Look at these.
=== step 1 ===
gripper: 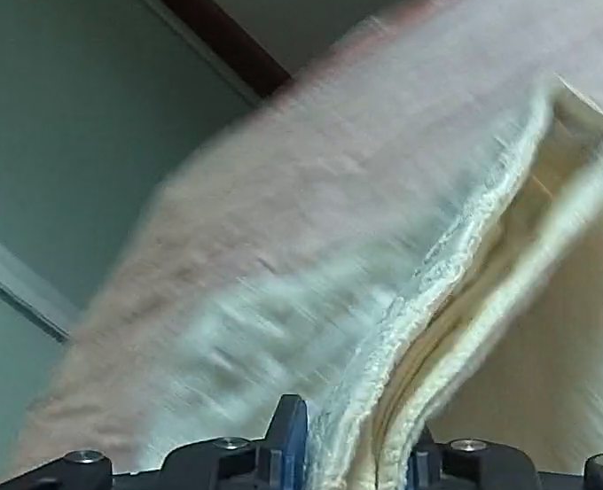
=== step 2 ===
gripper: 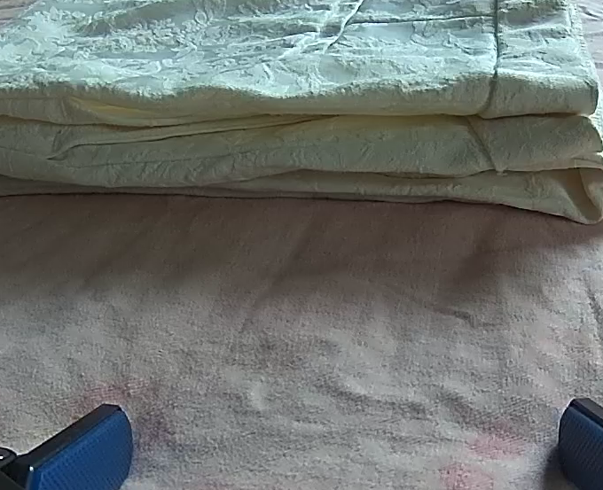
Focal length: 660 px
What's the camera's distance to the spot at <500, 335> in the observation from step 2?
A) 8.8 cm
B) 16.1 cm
B)
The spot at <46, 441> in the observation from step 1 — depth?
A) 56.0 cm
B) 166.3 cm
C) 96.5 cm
A)
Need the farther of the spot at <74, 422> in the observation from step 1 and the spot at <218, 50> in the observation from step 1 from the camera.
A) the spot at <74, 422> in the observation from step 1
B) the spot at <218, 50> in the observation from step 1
B)
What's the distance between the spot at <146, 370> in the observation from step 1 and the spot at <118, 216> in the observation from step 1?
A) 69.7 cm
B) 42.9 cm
A)
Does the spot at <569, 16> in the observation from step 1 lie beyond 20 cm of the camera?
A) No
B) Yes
B)
